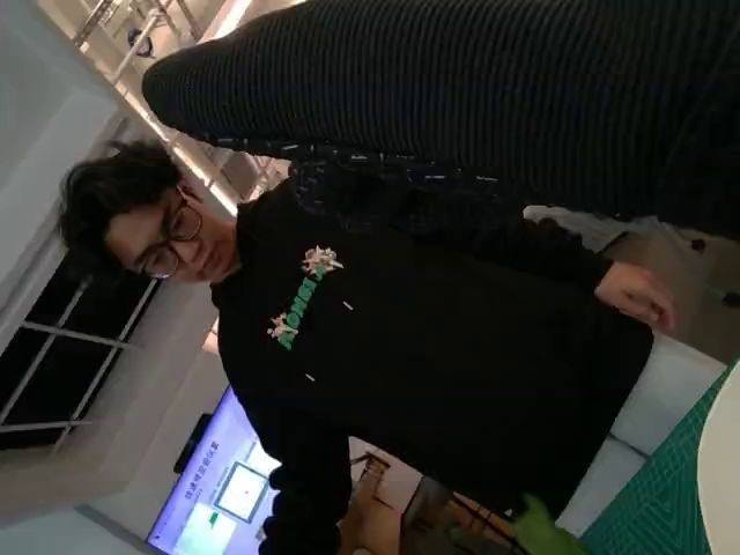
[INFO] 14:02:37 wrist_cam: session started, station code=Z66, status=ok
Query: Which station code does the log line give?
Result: Station code Z66
Query: So how far away from us is pixel <620, 96> in this picture, in mm? Number only.
Result: 60
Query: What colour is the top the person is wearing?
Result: The person is wearing a black top.
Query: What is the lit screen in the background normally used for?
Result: It is used to display pictures, text or video.
Query: what is distance of pixel <448, 323> to the camera
Measure in mm. Number only.
Result: 611
Query: distance pixel <468, 338> and the spot seen at <486, 93>
Measure in mm. Number only.
Result: 560
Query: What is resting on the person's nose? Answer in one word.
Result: Glasses
Query: Let me know whether the spot seen at <486, 93> is farther from the camera than 90 millimetres. True or false?
Result: false
